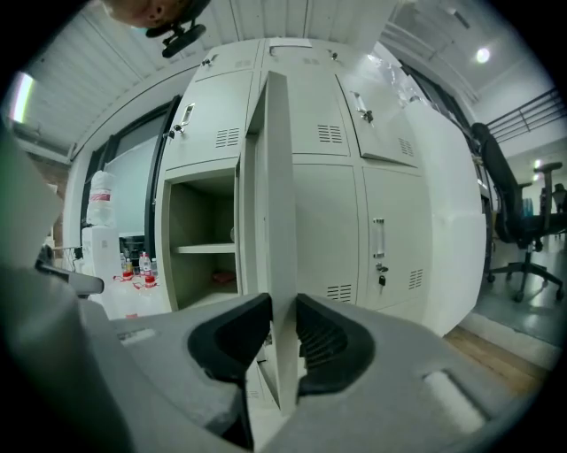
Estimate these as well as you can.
From this vantage point, how far off is the point at (322,271)? No need to be exact.
317 millimetres

how far away is the closed doors @ (391,230) from the camera in this shot
No need to be exact.
323 millimetres

